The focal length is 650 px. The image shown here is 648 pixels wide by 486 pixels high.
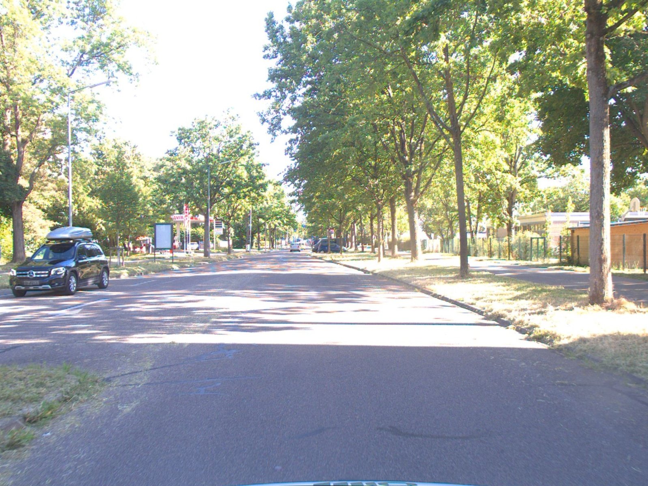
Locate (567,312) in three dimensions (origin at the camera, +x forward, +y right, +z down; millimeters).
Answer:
(11674, 4357, 1192)

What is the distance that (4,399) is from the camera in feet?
19.5

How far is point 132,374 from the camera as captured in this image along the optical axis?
7481 mm

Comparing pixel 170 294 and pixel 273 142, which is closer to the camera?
pixel 170 294

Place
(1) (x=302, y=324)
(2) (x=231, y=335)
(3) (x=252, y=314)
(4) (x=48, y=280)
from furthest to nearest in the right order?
1. (4) (x=48, y=280)
2. (3) (x=252, y=314)
3. (1) (x=302, y=324)
4. (2) (x=231, y=335)

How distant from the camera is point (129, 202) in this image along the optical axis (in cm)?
3764

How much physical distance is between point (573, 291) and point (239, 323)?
376 inches

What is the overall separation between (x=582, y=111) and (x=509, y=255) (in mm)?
20389

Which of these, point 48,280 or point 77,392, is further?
point 48,280

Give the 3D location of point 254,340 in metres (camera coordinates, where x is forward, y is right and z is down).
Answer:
(10.14, -1.08, 1.43)

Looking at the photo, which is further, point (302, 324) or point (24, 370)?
point (302, 324)

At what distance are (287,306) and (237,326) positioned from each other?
365 centimetres

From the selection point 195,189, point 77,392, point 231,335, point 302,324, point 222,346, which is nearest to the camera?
point 77,392

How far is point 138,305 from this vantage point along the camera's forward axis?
51.3 feet

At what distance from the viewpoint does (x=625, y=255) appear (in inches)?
1233

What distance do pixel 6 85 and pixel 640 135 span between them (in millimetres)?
33492

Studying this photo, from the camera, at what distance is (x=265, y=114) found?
34.7 m

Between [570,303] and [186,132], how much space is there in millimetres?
54186

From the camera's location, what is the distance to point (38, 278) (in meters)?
20.3

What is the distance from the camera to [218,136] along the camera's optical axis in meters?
66.2

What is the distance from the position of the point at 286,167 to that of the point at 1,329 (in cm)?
2995

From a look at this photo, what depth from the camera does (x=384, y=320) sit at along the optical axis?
12.6 metres

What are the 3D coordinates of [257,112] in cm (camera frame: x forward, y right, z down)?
(3465, -350, -658)
